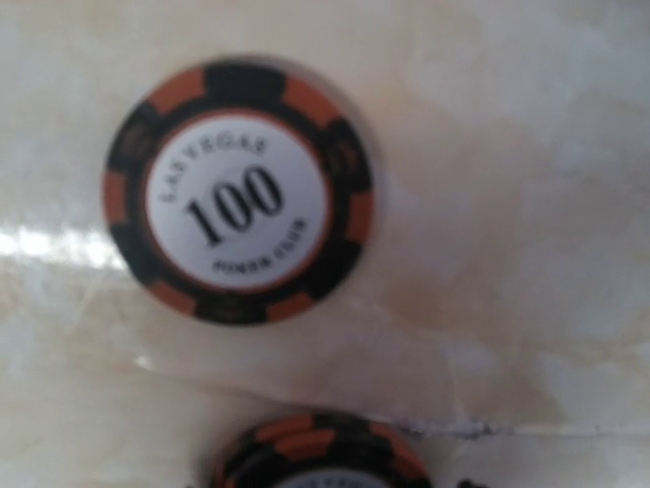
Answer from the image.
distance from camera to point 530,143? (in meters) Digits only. 0.077
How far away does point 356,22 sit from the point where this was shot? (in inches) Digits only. 2.7
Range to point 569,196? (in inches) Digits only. 3.2
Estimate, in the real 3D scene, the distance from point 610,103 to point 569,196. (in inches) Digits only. 0.7
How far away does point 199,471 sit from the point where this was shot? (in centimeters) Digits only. 9.6
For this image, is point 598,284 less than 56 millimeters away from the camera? No
